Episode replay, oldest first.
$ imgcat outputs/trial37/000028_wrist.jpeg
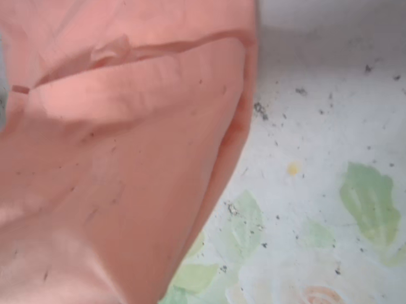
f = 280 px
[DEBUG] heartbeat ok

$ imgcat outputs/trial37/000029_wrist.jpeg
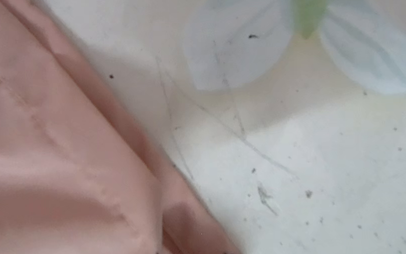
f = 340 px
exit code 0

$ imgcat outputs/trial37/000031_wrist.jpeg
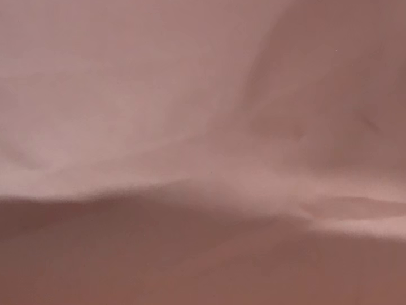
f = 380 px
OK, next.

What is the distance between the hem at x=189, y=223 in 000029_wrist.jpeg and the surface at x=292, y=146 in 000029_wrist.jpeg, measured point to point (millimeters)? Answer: 49 mm
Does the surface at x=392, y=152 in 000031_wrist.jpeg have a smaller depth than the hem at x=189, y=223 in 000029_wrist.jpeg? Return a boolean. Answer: True
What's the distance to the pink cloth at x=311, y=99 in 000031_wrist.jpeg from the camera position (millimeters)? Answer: 119 mm
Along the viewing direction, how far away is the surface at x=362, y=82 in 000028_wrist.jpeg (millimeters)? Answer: 195 mm
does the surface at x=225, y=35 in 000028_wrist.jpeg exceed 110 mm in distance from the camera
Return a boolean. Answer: True
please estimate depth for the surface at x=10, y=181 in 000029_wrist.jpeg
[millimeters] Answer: 123 mm
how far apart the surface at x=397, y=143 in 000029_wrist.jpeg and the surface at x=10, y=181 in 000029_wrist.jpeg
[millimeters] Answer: 143 mm
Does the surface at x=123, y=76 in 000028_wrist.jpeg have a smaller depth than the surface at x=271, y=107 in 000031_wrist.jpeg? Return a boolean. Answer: False
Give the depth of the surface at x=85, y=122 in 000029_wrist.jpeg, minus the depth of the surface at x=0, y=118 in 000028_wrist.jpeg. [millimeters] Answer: -168 mm
